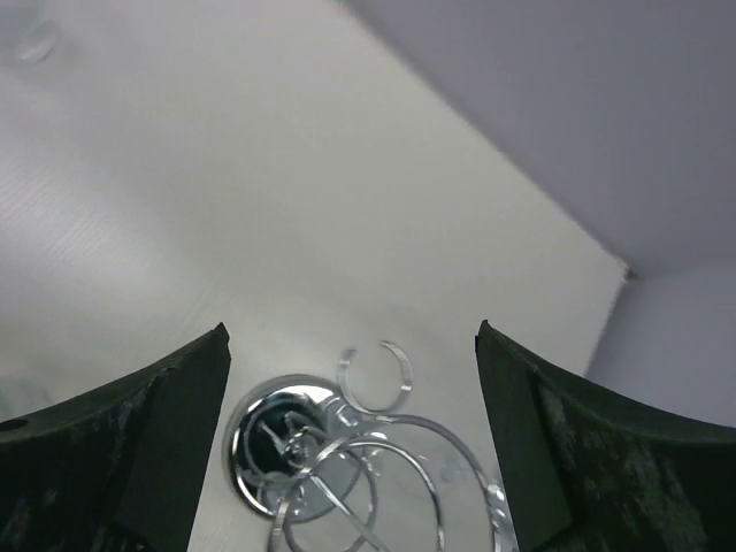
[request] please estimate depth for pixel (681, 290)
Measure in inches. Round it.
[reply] 25 in
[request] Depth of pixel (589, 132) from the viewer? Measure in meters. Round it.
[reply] 0.54 m
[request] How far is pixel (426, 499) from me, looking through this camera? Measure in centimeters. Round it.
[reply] 52 cm
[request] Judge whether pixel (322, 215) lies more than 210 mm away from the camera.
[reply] yep
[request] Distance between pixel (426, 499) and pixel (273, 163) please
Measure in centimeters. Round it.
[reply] 42 cm
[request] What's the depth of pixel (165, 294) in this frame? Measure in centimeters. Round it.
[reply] 44 cm
